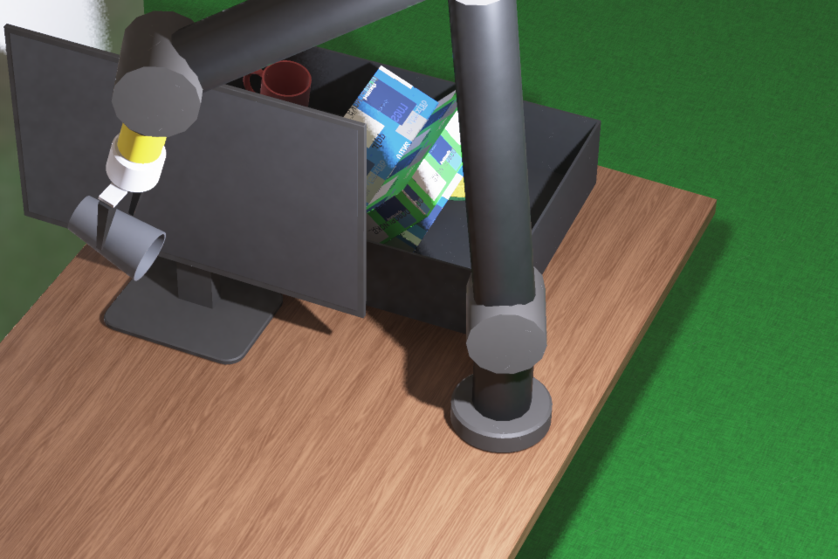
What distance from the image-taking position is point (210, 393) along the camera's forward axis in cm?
350.7

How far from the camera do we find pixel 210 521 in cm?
332.3

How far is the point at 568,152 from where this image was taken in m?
3.853

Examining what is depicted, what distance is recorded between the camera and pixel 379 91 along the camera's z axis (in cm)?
380.4

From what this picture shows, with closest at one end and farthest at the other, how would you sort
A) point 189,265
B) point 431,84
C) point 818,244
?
point 189,265 < point 431,84 < point 818,244

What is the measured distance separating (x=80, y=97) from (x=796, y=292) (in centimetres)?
181.4

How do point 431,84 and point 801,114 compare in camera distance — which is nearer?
point 431,84

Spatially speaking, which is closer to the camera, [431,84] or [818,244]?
[431,84]

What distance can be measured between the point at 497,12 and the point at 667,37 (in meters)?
2.487

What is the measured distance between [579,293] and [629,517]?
79.1cm

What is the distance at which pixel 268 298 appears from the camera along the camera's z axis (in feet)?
11.959

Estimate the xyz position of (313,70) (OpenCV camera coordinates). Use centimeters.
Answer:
(-16.4, -32.6, 395.5)

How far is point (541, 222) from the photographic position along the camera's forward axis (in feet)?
11.887

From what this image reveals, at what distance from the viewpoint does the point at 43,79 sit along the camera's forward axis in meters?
3.468

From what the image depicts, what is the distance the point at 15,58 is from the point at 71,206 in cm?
24.6

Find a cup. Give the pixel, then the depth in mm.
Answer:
[121,239], 3241 mm

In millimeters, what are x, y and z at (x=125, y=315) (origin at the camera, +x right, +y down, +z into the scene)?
(-418, 52, 3611)

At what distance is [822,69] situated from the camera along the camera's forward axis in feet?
17.579
